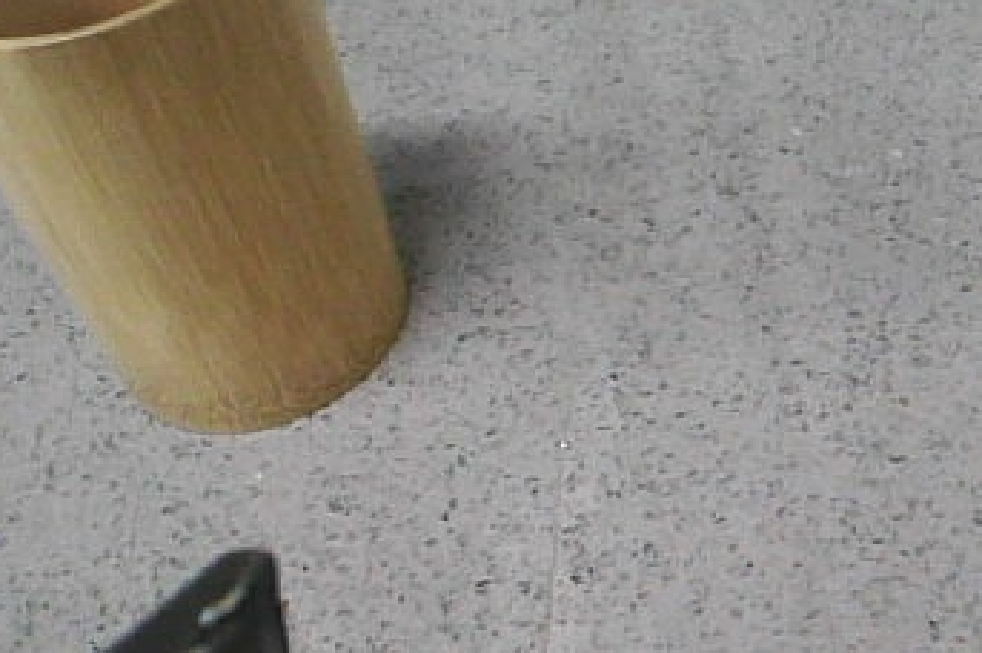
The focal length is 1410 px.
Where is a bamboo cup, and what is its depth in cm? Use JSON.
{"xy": [164, 133], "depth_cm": 29.0}
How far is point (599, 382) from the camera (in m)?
0.367
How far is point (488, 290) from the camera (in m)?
0.392
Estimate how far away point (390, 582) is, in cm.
33.0
